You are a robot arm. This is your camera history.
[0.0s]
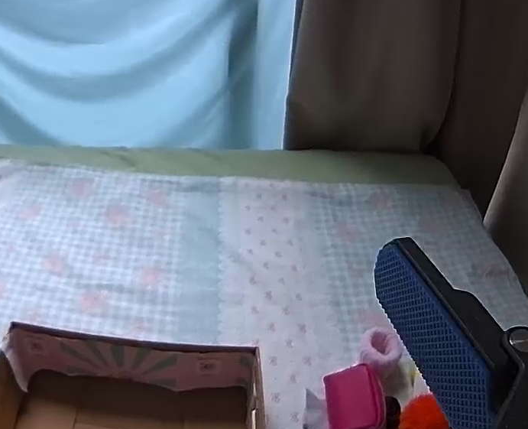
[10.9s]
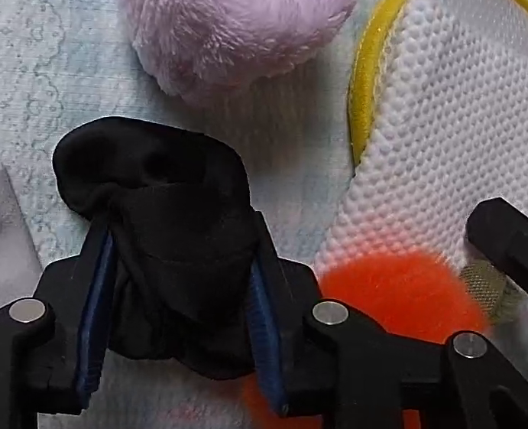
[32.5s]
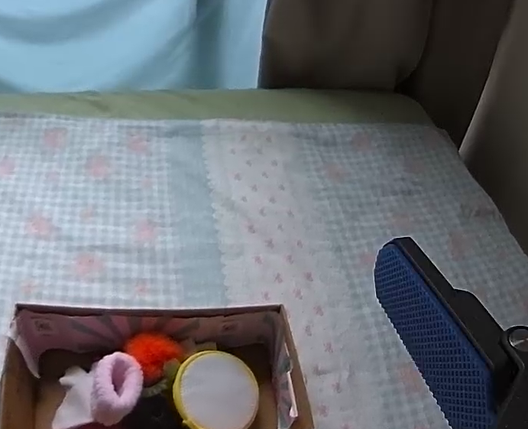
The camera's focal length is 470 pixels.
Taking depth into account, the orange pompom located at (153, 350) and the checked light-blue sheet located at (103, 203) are 32.1 centimetres apart.
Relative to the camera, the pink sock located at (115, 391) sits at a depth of 44.8 centimetres.
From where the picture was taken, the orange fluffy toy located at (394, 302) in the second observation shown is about 11.9 centimetres away.
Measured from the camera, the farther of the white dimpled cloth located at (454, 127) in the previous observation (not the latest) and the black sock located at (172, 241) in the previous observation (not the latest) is the white dimpled cloth.
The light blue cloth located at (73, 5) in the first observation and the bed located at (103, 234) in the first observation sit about 61.6 centimetres from each other.
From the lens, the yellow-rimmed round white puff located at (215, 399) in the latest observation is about 49.9 centimetres away.
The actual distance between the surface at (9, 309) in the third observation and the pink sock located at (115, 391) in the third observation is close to 23.9 centimetres.
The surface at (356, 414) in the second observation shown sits 6.3 centimetres from the camera.
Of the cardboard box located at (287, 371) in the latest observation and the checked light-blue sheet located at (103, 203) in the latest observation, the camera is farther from the checked light-blue sheet.
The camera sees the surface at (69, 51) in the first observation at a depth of 108.8 centimetres.
